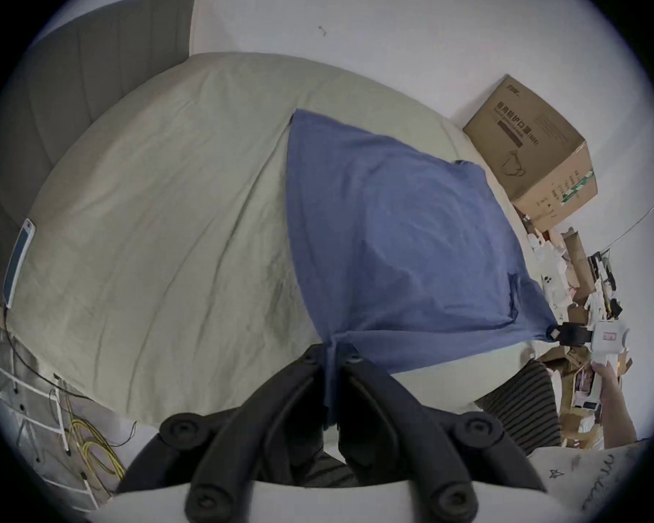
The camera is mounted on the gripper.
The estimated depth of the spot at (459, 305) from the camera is 11 in.
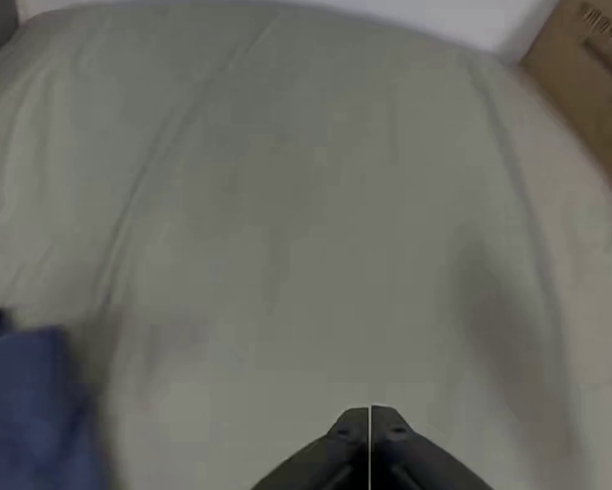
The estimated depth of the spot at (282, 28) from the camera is 25 in.
